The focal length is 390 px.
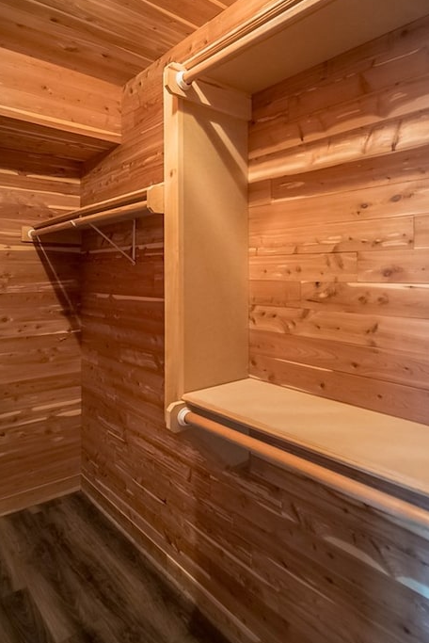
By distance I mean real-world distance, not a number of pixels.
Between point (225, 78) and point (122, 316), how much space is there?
1.38m

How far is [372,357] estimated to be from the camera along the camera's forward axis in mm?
1165

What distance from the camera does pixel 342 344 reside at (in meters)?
1.23

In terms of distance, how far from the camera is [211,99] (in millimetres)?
1286

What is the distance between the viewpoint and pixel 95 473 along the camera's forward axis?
2.64 metres

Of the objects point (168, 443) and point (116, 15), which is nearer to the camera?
point (116, 15)

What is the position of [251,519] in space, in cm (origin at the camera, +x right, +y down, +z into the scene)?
(14, 73, 159)

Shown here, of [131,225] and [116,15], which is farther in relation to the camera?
[131,225]

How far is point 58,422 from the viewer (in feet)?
8.80

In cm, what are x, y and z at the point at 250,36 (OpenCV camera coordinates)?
(9, -75, 94)

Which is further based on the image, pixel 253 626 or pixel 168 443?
pixel 168 443

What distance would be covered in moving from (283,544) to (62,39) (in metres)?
2.21

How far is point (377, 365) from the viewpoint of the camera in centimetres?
115

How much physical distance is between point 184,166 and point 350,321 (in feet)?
2.42

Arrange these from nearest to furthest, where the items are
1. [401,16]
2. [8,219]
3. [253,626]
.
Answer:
1. [401,16]
2. [253,626]
3. [8,219]

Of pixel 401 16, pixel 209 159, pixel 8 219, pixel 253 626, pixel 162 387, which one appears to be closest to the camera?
pixel 401 16

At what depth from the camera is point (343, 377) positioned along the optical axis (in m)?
1.24

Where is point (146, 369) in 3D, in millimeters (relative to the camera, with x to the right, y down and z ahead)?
(-352, 234, 2080)

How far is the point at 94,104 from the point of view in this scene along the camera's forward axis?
77.4 inches

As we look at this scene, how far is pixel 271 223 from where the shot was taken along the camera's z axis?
1.40 m

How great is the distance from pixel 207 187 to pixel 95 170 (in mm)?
1313

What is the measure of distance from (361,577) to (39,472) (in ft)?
6.83

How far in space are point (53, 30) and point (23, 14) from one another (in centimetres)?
13
